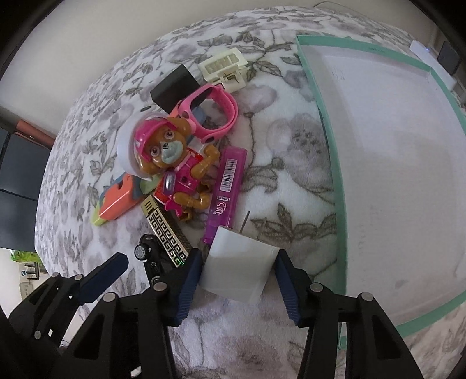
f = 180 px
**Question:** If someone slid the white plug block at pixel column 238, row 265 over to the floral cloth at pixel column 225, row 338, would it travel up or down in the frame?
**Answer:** Down

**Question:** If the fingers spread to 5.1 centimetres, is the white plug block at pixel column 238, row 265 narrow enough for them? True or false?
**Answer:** True

